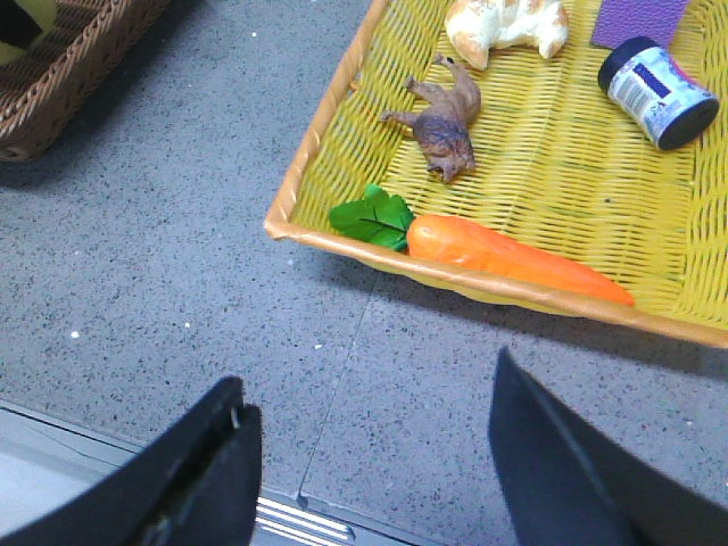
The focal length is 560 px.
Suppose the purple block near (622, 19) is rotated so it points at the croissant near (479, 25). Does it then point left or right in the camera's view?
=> Left
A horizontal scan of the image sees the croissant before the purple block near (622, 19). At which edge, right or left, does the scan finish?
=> Right
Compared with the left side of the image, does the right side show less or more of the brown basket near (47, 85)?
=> Less
